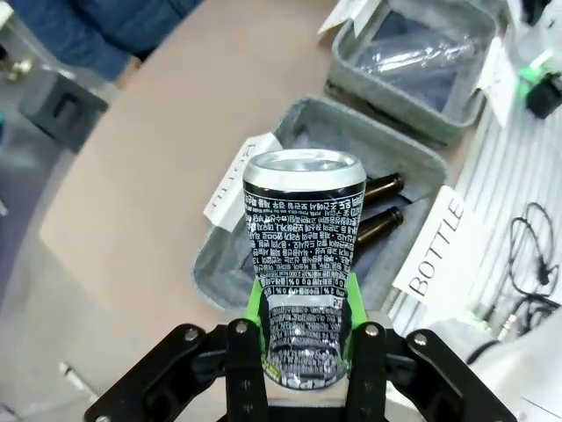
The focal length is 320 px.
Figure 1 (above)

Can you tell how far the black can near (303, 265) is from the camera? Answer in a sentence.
Along the camera's viewing axis, the black can near (303, 265) is 11.7 centimetres out.

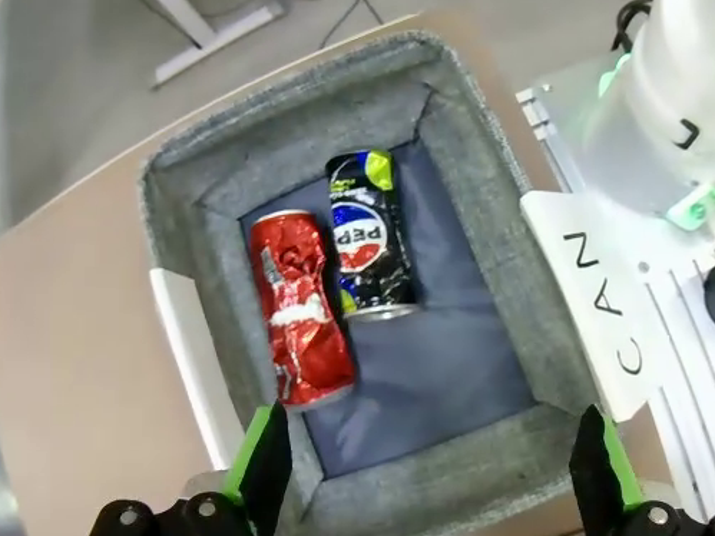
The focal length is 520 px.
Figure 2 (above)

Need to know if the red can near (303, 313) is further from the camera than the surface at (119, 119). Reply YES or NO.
NO

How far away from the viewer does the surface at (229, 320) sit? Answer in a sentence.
Measured from the camera, the surface at (229, 320) is 37.4 centimetres away.

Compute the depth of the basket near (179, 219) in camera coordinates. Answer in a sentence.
The depth of the basket near (179, 219) is 35.9 centimetres.

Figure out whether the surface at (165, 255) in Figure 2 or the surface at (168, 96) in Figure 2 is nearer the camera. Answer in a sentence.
Comparing how far the surface at (168, 96) in Figure 2 and the surface at (165, 255) in Figure 2 are from the camera, the nearer is the surface at (165, 255) in Figure 2.

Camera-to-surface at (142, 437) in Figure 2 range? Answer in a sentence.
The range from the camera to the surface at (142, 437) in Figure 2 is 40.6 centimetres.

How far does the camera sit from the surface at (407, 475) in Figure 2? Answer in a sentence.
Looking through the camera, the surface at (407, 475) in Figure 2 is about 33.1 centimetres away.

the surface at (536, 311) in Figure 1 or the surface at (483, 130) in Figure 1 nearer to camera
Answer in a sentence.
Looking at the surface at (536, 311) in Figure 1 and the surface at (483, 130) in Figure 1, the camera sits closer to the surface at (536, 311) in Figure 1.

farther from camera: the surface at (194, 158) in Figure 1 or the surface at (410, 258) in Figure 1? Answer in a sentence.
Between the surface at (410, 258) in Figure 1 and the surface at (194, 158) in Figure 1, the one that lies farther from the camera is the surface at (194, 158) in Figure 1.

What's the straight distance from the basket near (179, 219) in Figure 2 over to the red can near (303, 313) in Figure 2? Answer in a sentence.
Taking depth into account, the basket near (179, 219) in Figure 2 and the red can near (303, 313) in Figure 2 are 11.4 centimetres apart.

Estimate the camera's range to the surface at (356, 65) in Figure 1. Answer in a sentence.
The surface at (356, 65) in Figure 1 sits 48.7 centimetres from the camera.

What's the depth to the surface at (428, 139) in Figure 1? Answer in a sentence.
Relative to the camera, the surface at (428, 139) in Figure 1 sits at a depth of 43.9 centimetres.

